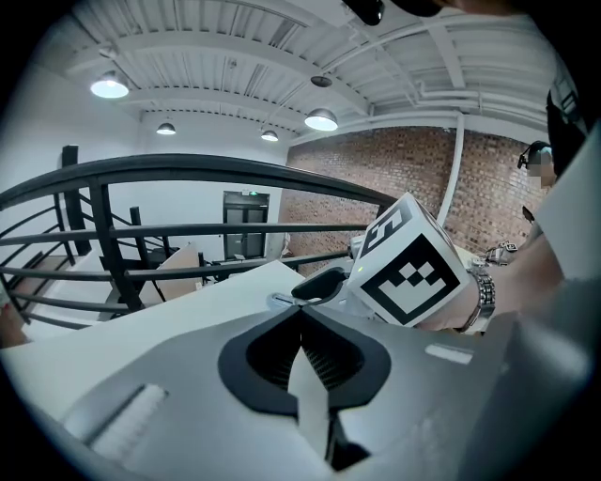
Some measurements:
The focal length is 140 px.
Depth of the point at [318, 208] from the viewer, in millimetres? 4182
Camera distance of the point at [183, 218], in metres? 4.586
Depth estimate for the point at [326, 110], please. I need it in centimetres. 164.8
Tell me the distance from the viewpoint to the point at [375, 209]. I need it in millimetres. 2659
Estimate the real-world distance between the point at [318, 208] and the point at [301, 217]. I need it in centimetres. 96.4
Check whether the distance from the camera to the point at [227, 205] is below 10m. yes
